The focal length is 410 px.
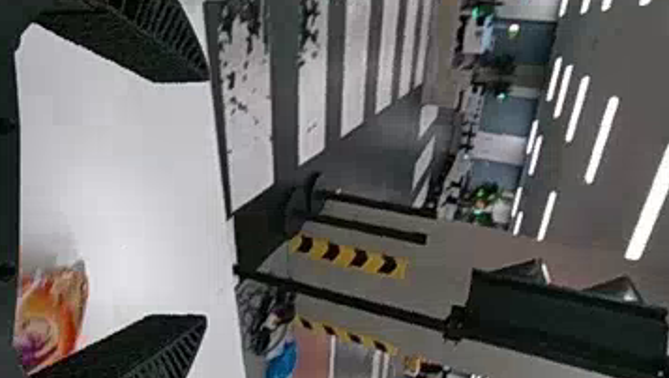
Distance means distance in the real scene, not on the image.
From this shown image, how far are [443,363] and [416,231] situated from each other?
92.5cm

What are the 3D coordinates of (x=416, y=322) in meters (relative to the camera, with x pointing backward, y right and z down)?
(-1.623, 0.338, 0.547)

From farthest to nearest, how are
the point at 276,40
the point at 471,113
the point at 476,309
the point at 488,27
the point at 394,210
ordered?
1. the point at 471,113
2. the point at 488,27
3. the point at 394,210
4. the point at 276,40
5. the point at 476,309

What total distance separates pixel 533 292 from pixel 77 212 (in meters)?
1.578

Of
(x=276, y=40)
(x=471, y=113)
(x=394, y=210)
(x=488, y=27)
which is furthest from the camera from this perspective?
(x=471, y=113)

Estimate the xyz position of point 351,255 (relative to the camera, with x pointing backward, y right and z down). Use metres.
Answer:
(-2.580, 0.112, 0.425)

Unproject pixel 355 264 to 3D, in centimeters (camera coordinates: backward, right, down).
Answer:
(-257.0, 13.6, 48.3)

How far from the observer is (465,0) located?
27.525 ft

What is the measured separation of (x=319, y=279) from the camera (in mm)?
2728

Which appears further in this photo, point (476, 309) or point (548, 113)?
point (548, 113)

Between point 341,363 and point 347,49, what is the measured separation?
3.578m

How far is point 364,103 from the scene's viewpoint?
370.8cm

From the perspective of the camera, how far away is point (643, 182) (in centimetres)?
383.1

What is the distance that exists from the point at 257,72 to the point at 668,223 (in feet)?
11.376

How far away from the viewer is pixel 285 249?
2719 mm

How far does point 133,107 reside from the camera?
1.540 feet

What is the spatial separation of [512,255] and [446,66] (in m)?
4.901

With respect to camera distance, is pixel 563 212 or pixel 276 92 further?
pixel 563 212

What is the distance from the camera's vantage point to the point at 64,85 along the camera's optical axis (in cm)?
39.5

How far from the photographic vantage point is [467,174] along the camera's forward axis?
1246.1cm

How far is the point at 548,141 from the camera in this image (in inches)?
381.93

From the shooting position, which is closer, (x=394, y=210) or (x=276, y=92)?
(x=276, y=92)

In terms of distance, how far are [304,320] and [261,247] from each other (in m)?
0.801
